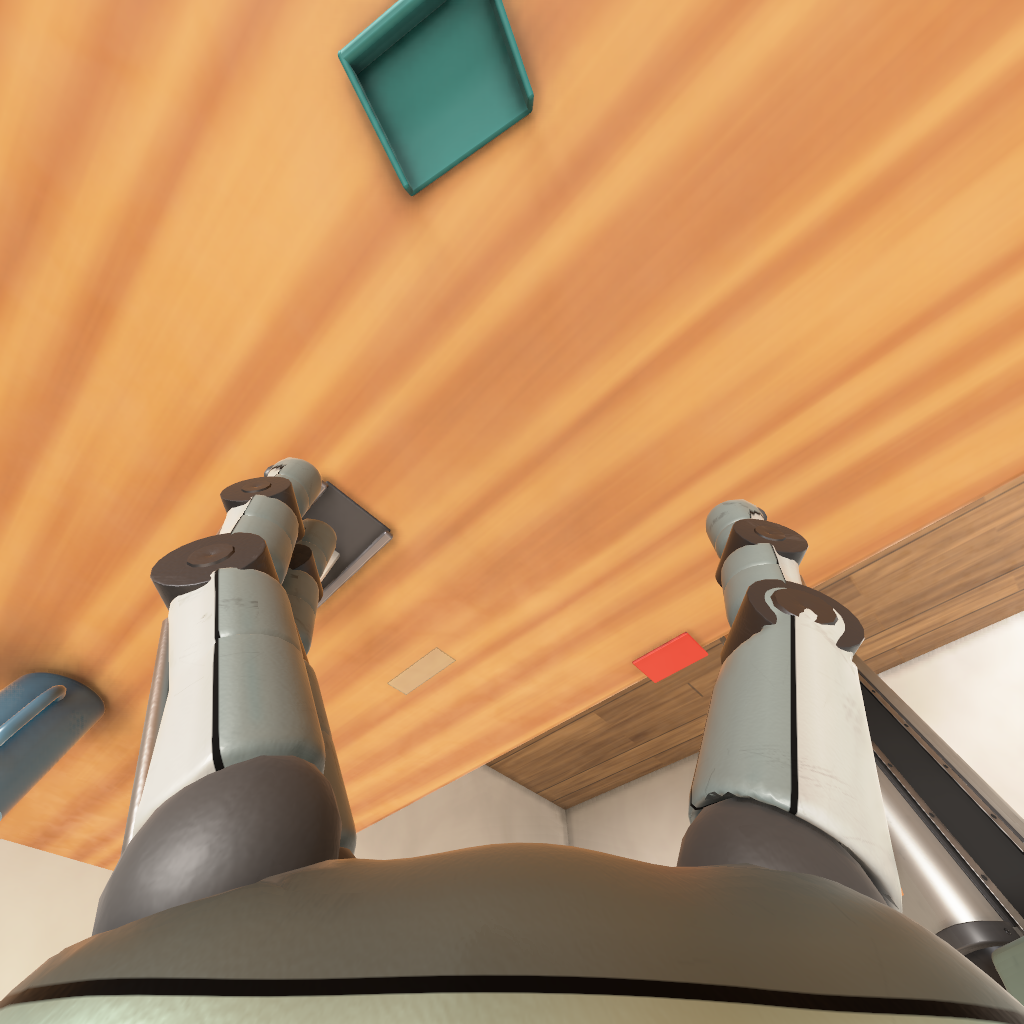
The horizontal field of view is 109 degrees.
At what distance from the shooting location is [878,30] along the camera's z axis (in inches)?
6.34

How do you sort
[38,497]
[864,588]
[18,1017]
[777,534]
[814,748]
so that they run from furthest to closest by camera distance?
[864,588] > [38,497] > [777,534] > [814,748] > [18,1017]

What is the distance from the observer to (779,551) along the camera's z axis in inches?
3.78

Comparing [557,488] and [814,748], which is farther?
[557,488]

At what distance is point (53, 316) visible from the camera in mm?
215

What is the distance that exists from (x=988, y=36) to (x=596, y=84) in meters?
0.173

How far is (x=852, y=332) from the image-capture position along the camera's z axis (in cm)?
21.7

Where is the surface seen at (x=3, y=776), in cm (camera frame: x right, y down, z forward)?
(-42.5, 22.1, 30.5)

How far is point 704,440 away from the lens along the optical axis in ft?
0.817

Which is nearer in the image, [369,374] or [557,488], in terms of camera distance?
[369,374]

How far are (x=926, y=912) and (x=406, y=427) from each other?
2.562 ft

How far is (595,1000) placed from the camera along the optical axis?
0.071ft

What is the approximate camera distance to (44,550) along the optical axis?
29.4 centimetres

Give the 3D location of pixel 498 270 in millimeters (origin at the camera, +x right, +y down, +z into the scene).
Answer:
(-8, -135, 203)

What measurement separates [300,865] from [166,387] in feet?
1.003

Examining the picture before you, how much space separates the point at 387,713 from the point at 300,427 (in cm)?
31.1

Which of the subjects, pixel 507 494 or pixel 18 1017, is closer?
pixel 18 1017

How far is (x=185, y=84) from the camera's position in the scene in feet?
0.557

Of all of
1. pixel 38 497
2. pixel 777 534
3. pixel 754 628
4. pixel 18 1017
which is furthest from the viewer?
pixel 38 497

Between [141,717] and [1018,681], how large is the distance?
8.144 ft

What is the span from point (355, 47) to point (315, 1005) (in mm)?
268

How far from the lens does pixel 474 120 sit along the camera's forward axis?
17.3 cm

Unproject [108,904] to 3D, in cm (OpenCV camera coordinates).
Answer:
(-3.3, 3.2, 3.0)
